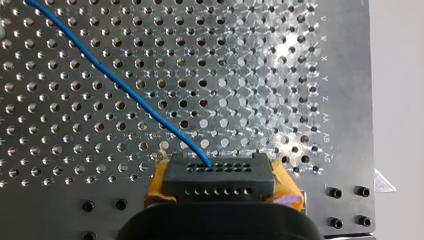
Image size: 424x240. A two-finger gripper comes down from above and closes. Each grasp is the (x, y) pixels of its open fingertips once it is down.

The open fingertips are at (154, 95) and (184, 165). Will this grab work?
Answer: Yes

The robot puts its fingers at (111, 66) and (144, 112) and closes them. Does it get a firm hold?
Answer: No

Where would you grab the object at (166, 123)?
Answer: [[150, 147], [187, 103]]

